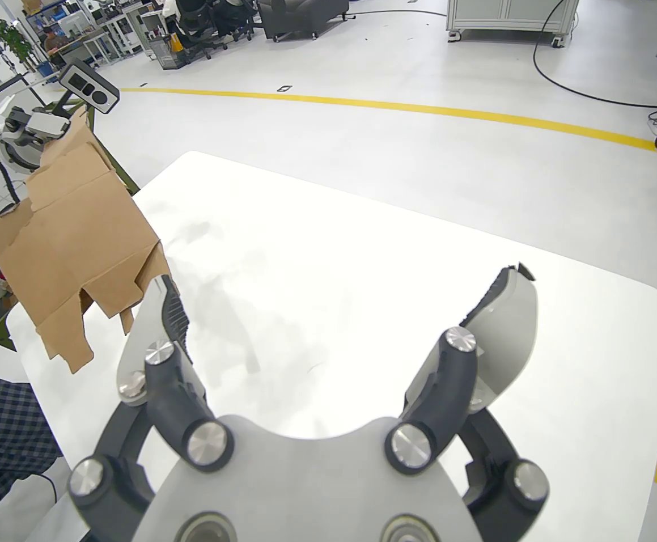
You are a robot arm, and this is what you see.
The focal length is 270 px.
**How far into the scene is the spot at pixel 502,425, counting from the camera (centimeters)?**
Around 28.1 cm.

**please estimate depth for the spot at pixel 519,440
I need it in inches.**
Around 10.6 in.

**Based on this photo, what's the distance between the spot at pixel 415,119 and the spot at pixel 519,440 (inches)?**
Around 66.6 in.

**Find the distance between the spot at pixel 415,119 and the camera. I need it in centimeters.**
Around 153.8 cm.

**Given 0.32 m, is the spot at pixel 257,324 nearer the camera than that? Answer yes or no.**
No.

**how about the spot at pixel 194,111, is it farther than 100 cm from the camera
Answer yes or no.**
Yes.

